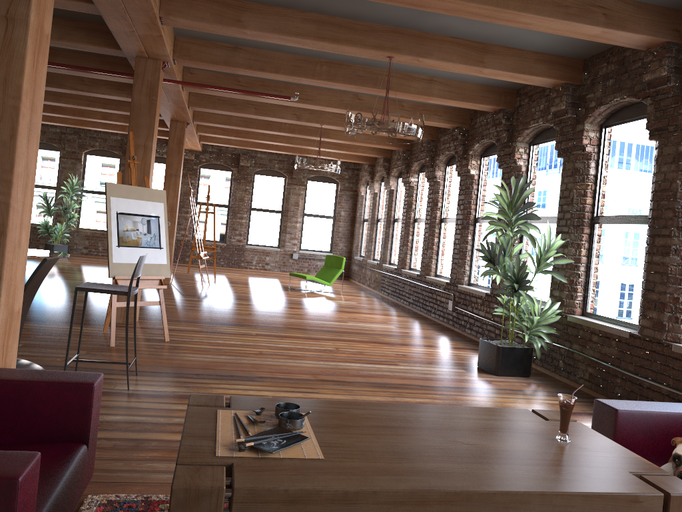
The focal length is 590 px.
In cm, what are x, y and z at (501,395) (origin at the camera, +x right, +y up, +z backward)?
(143, -149, -526)

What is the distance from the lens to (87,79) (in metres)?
9.45

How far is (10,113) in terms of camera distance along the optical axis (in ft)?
8.24

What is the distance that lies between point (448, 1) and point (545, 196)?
3.48 metres

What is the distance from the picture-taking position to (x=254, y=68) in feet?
23.1

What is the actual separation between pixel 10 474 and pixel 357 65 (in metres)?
6.44

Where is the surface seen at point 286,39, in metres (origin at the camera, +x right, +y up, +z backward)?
(-0.54, 1.85, -5.77)

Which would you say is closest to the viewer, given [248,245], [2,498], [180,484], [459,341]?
[2,498]

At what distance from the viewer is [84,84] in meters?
9.43

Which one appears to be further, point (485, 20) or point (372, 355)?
point (372, 355)

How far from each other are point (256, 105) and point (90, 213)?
780 cm

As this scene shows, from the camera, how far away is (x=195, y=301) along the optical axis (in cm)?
923

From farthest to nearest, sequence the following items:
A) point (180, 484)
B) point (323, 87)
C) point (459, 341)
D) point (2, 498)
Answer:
point (323, 87), point (459, 341), point (180, 484), point (2, 498)

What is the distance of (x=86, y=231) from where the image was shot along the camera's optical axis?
50.5 feet

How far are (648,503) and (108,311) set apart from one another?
18.1 feet

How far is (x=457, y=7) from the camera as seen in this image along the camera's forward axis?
180 inches

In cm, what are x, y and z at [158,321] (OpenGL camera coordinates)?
(-223, -113, -718)

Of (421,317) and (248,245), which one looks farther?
(248,245)

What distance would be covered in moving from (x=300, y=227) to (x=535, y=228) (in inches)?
432

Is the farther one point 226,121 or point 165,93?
point 226,121

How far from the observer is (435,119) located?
356 inches

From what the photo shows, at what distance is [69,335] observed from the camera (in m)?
4.24

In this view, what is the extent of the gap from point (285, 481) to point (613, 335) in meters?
4.55
